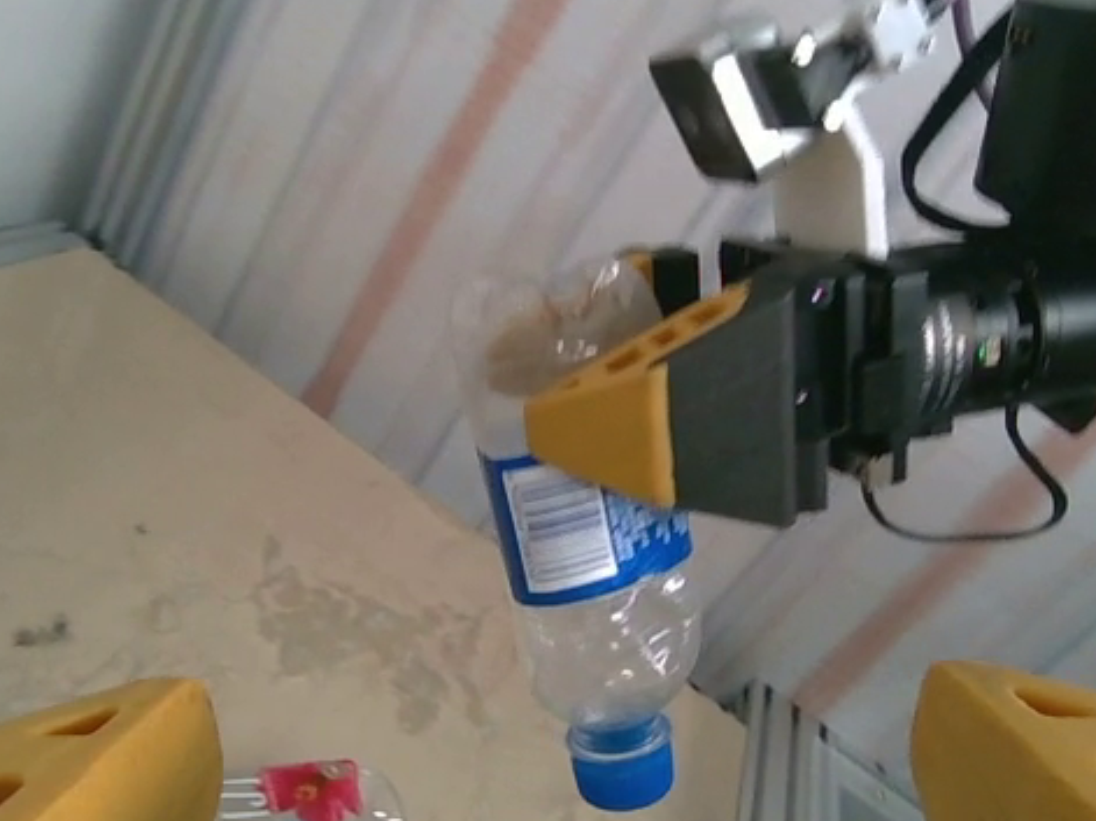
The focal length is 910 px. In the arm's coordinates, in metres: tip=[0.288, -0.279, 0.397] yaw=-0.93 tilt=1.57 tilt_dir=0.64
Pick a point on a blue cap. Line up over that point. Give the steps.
Blue cap: at (622, 766)
Spot straight below the gripper: below the image
Offset right in the image ≈ 0.087 m
Offset up in the image ≈ 0.117 m
Image right, in the arm's axes = (cos(yaw), sin(yaw)) = (cos(-0.93), sin(-0.93)) = (0.598, -0.802)
Image up, in the arm's axes = (-sin(yaw), cos(yaw)) = (0.802, 0.598)
Move = offset right × image right + offset up × image up = 0.087 × (0.598, -0.802) + 0.117 × (0.802, 0.598) = (0.146, 0.000) m
Target = tip + move = (0.288, -0.279) + (0.146, 0.000) = (0.434, -0.279) m
Distance to move = √(0.146² + 0.000²) = 0.146 m
Lined up already (within 0.02 m)? 0.146 ≥ 0.02, so no
